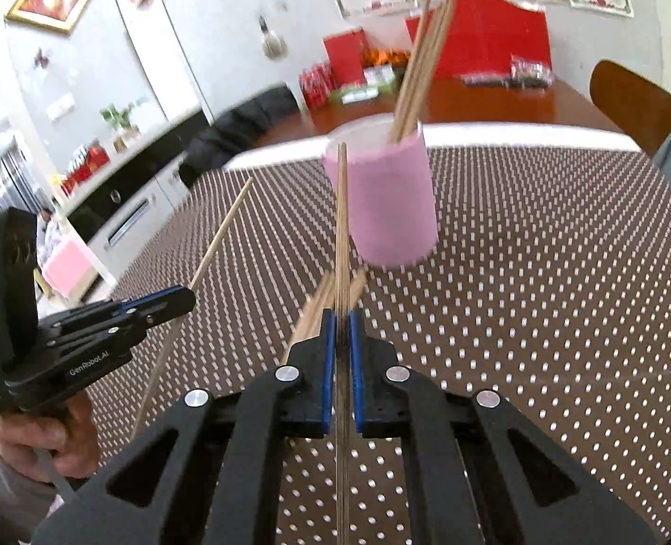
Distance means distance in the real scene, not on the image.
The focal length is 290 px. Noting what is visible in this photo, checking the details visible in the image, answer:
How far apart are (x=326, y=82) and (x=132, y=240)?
98.6 cm

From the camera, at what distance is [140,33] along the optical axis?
887mm

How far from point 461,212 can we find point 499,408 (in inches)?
9.60

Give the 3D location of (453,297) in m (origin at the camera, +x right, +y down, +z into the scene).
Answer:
(0.091, 0.021, 0.213)

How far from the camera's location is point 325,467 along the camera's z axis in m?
0.16

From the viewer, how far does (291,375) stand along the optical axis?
81 mm

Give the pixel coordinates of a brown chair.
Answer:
(633,100)

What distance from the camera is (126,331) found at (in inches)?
5.09

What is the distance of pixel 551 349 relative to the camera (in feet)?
0.51

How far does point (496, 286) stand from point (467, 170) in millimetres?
179

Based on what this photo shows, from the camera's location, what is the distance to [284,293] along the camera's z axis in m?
0.28

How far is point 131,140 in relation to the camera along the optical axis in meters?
0.94

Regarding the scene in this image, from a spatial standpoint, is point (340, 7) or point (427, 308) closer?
point (427, 308)

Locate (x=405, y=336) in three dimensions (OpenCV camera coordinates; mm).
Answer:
(51, 48, 208)

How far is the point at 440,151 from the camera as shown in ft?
1.19

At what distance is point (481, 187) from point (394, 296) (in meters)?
0.17

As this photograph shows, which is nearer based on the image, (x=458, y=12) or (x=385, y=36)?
(x=458, y=12)

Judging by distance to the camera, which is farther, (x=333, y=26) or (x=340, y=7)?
(x=333, y=26)
